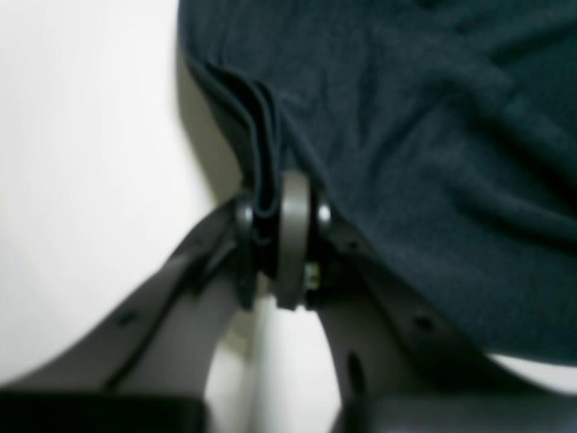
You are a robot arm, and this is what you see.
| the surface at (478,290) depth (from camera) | 17 cm |
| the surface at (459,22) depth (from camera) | 17 cm |
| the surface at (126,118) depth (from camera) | 15 cm |
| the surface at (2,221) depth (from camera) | 15 cm |
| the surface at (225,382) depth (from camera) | 17 cm |
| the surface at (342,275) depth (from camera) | 8 cm |
